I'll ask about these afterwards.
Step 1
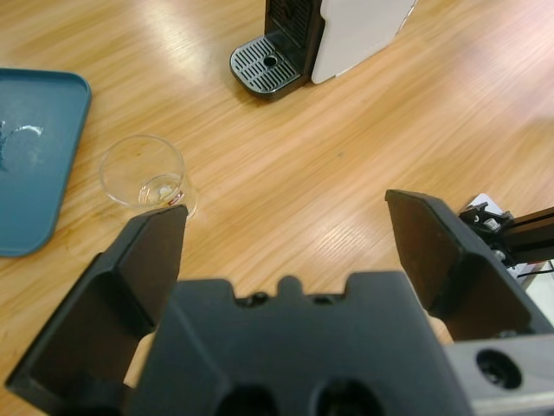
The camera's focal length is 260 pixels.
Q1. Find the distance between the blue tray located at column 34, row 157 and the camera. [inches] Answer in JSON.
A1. {"answer_in": 11.9}

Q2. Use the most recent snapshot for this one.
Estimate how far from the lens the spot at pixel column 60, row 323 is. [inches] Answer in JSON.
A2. {"answer_in": 2.3}

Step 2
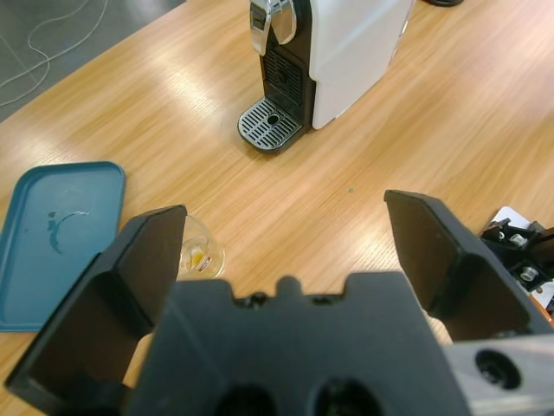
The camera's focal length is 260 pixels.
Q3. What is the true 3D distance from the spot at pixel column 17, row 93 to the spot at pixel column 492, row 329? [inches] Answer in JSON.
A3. {"answer_in": 87.8}

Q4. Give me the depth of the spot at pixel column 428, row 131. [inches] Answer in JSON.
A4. {"answer_in": 16.0}

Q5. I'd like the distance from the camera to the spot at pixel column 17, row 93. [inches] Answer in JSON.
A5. {"answer_in": 55.8}

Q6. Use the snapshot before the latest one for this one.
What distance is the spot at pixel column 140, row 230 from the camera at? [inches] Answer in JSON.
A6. {"answer_in": 3.4}

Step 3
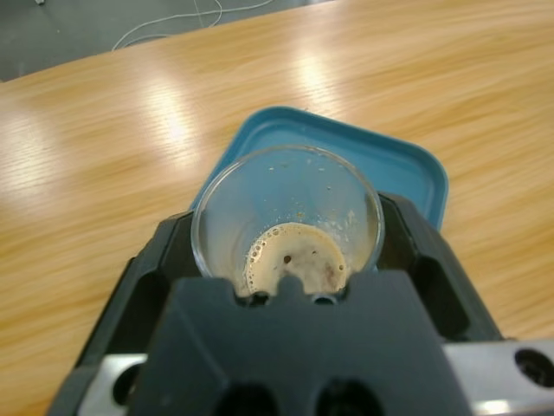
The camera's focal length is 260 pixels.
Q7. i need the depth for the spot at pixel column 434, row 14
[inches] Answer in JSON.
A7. {"answer_in": 11.3}

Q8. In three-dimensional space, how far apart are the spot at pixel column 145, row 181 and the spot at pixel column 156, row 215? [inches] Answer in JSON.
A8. {"answer_in": 1.4}

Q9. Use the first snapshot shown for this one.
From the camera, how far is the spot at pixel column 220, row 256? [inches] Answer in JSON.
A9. {"answer_in": 12.0}

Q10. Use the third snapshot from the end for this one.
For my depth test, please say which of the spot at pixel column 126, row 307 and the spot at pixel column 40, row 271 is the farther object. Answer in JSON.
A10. {"answer": "spot at pixel column 40, row 271"}

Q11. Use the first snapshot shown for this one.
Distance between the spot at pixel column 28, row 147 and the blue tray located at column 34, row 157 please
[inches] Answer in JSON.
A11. {"answer_in": 0.6}

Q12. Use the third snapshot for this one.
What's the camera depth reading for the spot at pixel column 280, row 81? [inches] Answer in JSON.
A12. {"answer_in": 10.0}

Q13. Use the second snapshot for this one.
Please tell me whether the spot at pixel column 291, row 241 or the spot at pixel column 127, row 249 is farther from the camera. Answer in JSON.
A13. {"answer": "spot at pixel column 291, row 241"}

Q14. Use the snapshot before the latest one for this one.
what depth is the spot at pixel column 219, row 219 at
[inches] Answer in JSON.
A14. {"answer_in": 14.4}

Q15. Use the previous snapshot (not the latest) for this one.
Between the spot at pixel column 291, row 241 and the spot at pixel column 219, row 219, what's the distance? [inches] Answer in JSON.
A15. {"answer_in": 4.2}

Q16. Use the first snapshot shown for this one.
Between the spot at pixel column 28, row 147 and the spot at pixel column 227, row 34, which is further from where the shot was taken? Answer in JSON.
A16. {"answer": "spot at pixel column 227, row 34"}

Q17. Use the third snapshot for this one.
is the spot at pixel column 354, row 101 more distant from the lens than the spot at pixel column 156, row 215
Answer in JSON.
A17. {"answer": true}

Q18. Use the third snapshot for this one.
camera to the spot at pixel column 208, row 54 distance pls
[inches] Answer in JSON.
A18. {"answer_in": 10.7}

